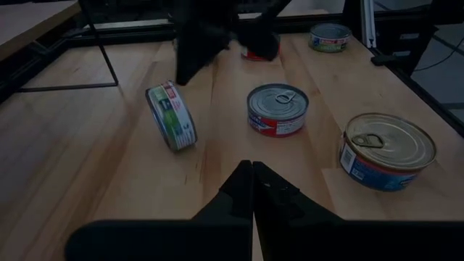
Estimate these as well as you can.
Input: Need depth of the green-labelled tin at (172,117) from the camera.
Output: 10.2 inches.
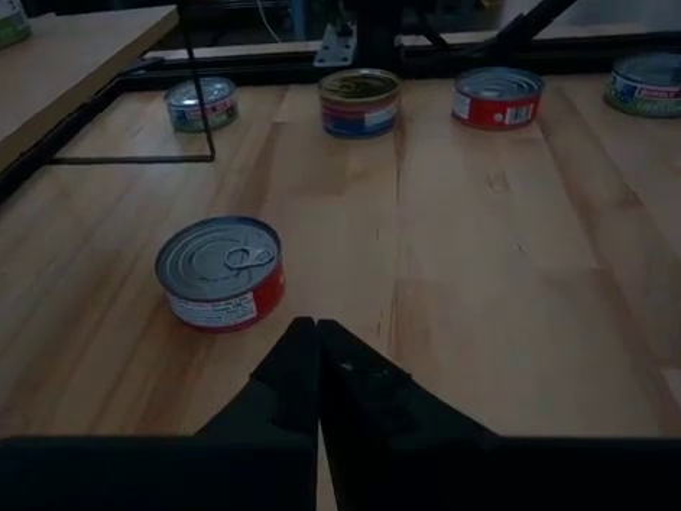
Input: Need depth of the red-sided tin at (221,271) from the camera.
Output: 12.0 inches.
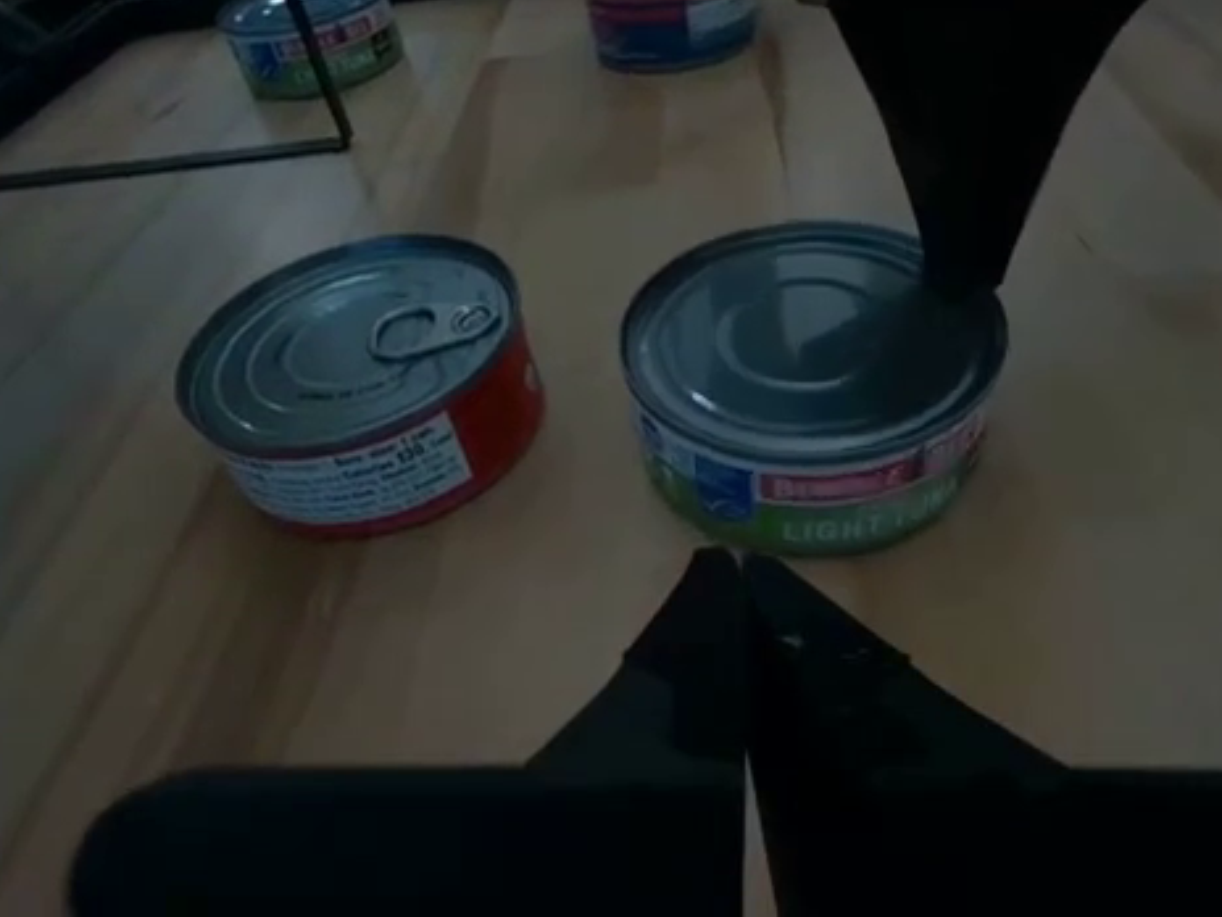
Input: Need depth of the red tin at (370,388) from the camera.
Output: 7.8 inches.
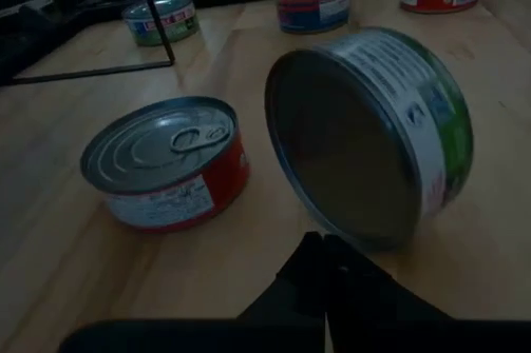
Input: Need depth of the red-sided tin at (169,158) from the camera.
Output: 6.9 inches.
